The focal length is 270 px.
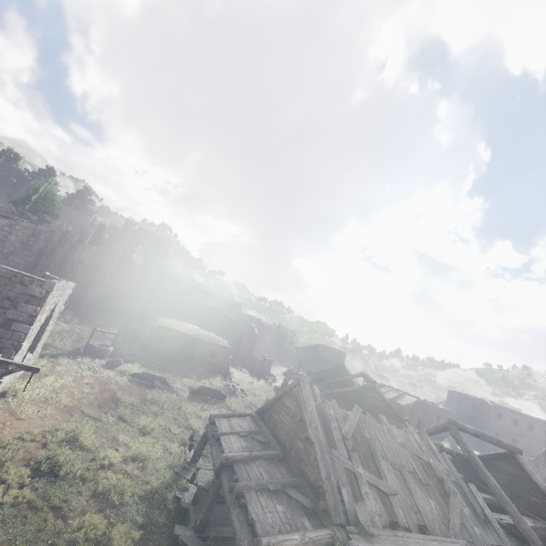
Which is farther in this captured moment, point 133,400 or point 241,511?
point 133,400

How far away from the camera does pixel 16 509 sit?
8.36m

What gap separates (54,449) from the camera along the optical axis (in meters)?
10.8

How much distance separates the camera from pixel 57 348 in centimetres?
2008

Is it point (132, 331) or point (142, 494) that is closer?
point (142, 494)

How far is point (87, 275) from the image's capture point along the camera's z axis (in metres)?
31.1

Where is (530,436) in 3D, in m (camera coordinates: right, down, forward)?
(37.19, 23.62, 39.47)

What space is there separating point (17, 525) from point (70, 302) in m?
26.9

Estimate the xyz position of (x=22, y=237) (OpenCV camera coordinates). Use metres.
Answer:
(-24.39, -3.45, 26.59)

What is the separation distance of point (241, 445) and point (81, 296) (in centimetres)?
2777

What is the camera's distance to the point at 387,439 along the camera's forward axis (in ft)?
38.9

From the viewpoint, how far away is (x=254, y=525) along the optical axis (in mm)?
7609

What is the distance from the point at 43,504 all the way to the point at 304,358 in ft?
239

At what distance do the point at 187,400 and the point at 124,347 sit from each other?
7.78 metres

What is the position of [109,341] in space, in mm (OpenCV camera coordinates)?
(-14821, 6230, 24766)

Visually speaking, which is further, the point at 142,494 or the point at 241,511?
the point at 142,494

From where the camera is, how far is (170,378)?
2339cm

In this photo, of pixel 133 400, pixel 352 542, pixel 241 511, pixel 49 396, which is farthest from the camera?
pixel 133 400

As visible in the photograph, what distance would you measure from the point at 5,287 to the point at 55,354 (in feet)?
30.3

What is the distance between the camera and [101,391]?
17688 millimetres

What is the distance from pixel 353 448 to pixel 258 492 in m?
3.94

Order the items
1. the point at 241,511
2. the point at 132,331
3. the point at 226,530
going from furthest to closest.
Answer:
the point at 132,331 → the point at 226,530 → the point at 241,511

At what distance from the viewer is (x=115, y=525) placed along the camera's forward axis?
30.9 ft
